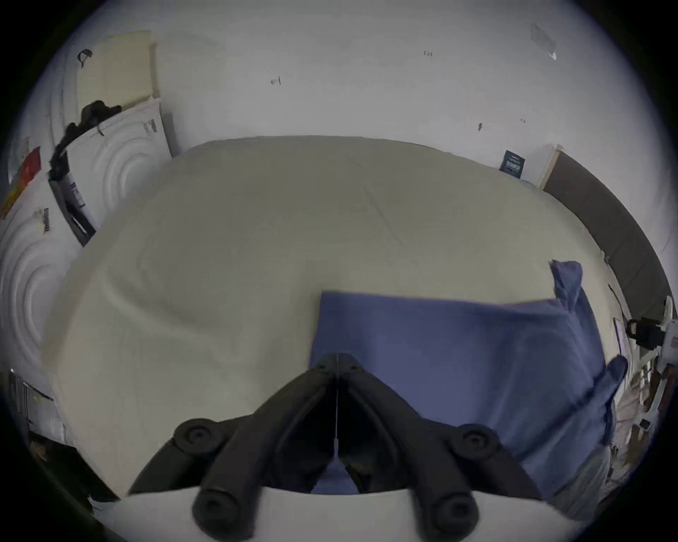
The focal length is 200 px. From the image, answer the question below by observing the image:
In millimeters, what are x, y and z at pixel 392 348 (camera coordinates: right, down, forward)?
(52, 75, 185)

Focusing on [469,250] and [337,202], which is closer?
[469,250]

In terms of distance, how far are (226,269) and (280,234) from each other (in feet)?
0.301

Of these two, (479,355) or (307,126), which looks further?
(307,126)

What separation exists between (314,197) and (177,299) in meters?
0.278

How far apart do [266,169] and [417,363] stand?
1.670ft

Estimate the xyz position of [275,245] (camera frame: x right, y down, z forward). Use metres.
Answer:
(-0.088, -0.036, 0.265)

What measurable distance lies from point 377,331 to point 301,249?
145 millimetres

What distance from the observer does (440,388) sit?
0.159m

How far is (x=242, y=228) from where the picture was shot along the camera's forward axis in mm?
288

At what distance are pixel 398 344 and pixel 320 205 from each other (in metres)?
0.253

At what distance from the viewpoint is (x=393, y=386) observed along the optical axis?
161 millimetres

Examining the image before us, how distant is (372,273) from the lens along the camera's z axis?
24.3 centimetres

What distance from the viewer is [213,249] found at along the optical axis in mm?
257

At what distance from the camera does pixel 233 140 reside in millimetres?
712

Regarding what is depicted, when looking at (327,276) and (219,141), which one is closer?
(327,276)

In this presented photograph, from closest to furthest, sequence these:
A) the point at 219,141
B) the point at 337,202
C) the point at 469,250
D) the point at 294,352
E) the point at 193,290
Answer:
the point at 294,352, the point at 193,290, the point at 469,250, the point at 337,202, the point at 219,141

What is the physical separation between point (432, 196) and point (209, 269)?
1.450 feet

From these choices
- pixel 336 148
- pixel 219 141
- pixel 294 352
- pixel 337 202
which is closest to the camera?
pixel 294 352

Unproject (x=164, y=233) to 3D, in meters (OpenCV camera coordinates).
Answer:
(-0.331, -0.073, 0.279)

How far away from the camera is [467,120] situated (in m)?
0.649

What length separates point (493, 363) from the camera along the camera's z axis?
0.171 m

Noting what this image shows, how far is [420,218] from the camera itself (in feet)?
1.076
